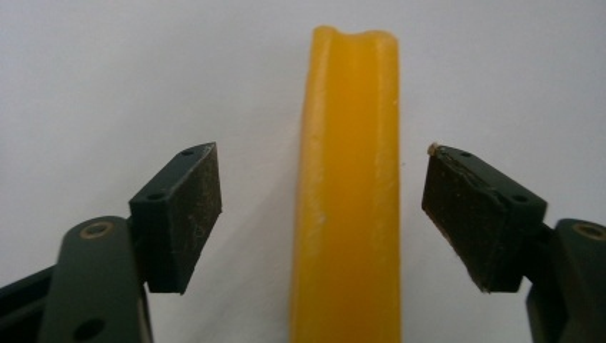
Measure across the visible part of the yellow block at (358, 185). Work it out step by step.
Actual size ≈ 2.9 cm
Edges: (299, 185), (398, 185)
Size in the image = 398 − 299 = 99 px
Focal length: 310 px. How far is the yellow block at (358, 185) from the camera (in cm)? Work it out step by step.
Distance from the camera = focal length × actual size / size in the image = 310 × 2.9 / 99 = 9.1 cm
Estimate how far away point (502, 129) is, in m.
0.17
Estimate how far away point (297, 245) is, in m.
0.09
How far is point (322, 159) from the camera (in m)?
0.09
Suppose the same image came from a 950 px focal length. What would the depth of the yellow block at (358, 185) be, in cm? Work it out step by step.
Distance from the camera = focal length × actual size / size in the image = 950 × 2.9 / 99 = 27.8 cm
